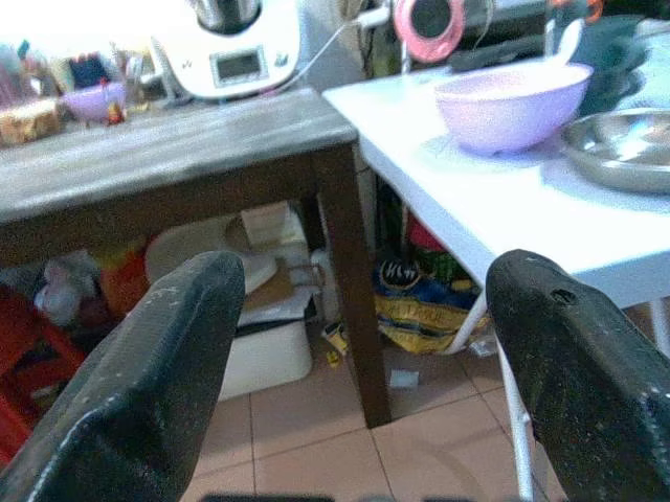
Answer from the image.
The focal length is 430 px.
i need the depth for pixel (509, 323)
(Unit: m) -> It's 0.090 m away.
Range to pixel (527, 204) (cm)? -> I'd estimate 31.5 cm.
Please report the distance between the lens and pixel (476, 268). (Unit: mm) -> Roughly 288 mm from the viewpoint.
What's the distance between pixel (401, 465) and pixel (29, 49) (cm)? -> approx 126.5 cm
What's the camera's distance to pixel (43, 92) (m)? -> About 1.008 m from the camera.
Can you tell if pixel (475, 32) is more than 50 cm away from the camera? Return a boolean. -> True
